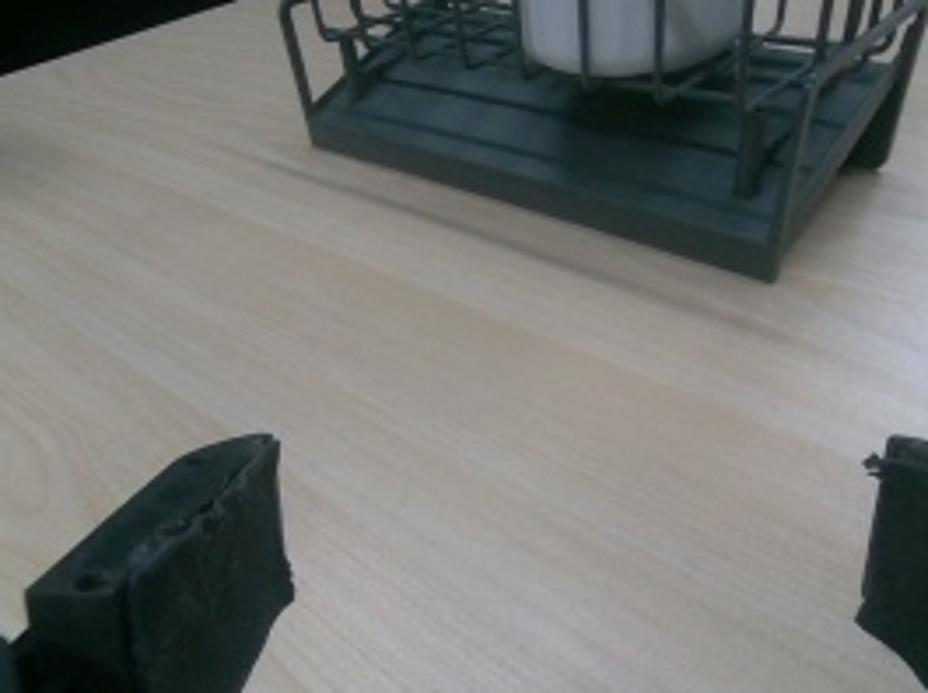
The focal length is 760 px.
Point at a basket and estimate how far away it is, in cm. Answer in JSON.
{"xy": [604, 148], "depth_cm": 27.3}
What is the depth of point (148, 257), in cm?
28.9
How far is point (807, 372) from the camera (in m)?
0.204
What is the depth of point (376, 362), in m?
0.225
